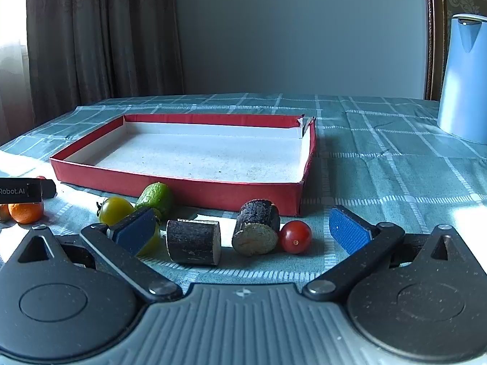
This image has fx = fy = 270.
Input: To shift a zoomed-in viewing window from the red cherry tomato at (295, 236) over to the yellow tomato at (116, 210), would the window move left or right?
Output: Left.
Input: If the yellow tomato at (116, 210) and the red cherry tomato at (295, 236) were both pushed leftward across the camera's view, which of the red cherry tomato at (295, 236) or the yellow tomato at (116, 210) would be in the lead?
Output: The yellow tomato.
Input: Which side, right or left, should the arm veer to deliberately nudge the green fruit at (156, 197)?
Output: Left.
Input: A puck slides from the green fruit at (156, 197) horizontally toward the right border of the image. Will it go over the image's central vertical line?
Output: Yes.
